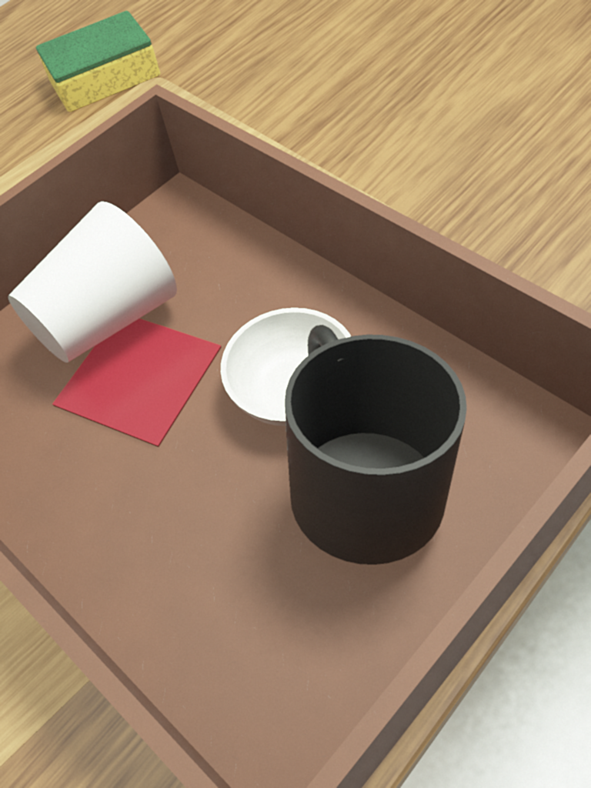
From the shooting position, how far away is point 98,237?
0.479 m

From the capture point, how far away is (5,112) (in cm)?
69.3

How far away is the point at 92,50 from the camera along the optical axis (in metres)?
0.668

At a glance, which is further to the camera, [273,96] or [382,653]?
[273,96]

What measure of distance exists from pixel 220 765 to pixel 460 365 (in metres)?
0.268

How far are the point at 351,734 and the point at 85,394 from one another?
287 millimetres

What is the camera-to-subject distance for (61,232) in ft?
1.836

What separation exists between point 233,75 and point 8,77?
218 mm

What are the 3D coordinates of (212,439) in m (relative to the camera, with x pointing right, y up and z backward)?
(-0.051, -0.028, -0.477)

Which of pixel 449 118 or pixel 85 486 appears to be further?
pixel 449 118

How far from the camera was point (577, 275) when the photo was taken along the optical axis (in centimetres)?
51.9

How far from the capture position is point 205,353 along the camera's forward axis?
1.678ft

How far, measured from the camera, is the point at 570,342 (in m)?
0.422

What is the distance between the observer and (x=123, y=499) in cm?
46.1

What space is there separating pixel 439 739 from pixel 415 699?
2.881ft

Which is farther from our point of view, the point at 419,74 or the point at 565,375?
the point at 419,74

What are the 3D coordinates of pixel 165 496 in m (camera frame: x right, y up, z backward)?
(-0.077, -0.061, -0.459)
